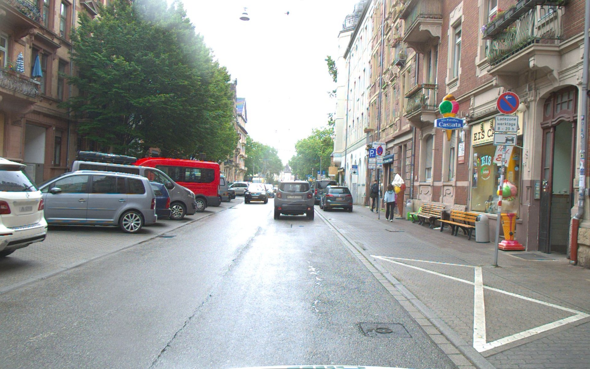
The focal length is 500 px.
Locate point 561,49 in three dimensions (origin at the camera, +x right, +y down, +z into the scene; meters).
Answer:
(5.79, -2.77, 10.99)

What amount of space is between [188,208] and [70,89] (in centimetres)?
1644

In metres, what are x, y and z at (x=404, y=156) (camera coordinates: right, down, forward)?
(5.43, -1.21, 25.78)

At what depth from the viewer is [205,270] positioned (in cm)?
866

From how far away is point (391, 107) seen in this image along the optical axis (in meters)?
30.2

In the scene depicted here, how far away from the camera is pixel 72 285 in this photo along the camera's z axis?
716 cm

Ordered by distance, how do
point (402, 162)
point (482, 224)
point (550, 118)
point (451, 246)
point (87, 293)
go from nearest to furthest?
point (87, 293)
point (550, 118)
point (451, 246)
point (482, 224)
point (402, 162)

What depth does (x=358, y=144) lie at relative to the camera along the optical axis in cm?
4381

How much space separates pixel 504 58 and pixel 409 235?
557 cm

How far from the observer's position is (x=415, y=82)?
78.4ft

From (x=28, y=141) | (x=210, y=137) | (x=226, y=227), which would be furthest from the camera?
(x=210, y=137)

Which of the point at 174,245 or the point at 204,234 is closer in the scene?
the point at 174,245

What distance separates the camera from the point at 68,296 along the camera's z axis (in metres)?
6.60

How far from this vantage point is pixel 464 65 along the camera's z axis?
17.4 metres

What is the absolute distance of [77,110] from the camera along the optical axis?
2893 centimetres

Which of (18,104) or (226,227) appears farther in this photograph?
(18,104)

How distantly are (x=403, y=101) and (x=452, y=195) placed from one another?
9563 mm

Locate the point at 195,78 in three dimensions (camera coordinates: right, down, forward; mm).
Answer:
(-5919, -5534, 28076)

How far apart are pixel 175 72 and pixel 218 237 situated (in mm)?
16646

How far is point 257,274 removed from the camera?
331 inches

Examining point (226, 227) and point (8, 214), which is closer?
point (8, 214)

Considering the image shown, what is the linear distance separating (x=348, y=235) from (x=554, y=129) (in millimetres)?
6304

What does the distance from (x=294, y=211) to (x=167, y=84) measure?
1120 cm
